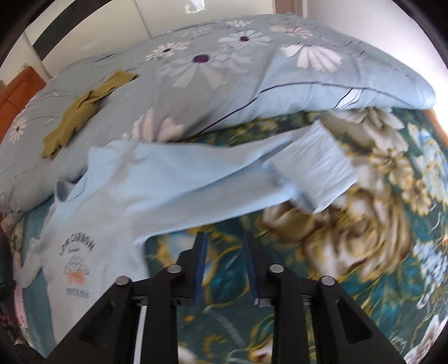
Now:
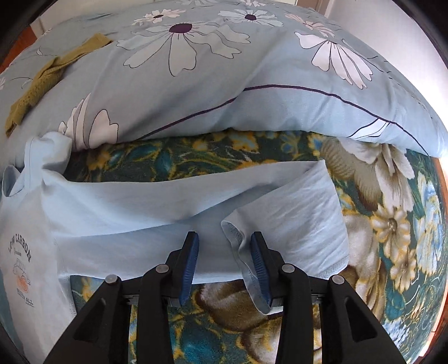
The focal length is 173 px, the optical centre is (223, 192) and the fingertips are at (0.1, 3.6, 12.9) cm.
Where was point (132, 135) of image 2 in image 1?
[194, 130]
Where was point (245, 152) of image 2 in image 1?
[269, 131]
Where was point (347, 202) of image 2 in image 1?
[346, 147]
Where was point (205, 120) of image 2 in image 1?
[241, 115]
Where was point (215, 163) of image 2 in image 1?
[252, 139]
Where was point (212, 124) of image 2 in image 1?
[245, 117]
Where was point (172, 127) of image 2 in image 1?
[222, 121]
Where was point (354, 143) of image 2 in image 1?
[342, 112]
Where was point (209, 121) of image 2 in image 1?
[243, 115]
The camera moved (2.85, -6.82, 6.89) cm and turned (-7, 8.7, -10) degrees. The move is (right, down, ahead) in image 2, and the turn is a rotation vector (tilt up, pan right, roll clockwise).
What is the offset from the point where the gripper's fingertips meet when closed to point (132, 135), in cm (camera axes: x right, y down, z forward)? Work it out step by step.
Match in image 1: (194, 130)
Lens distortion: too large to triangulate
Depth ≈ 13.9 cm
Right of the camera ≈ -8.6 cm
Down from the camera ≈ -5.4 cm
Offset = (right, down, depth) − fingertips = (-8.6, -5.4, 13.9) − (0.1, 3.6, 12.9) = (-8.7, -9.0, 1.0) cm
Is that point where the fingertips would close? no
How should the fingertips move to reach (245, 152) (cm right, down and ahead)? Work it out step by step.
Match in image 1: (269, 131)
Lens distortion: too large to triangulate
Depth ≈ 15.2 cm
Right of the camera ≈ 2.0 cm
Down from the camera ≈ -3.7 cm
Offset = (right, down, depth) − fingertips = (2.0, -3.7, 15.2) − (0.1, 3.6, 12.9) = (1.9, -7.3, 2.3) cm
Is that point where the fingertips would close? no
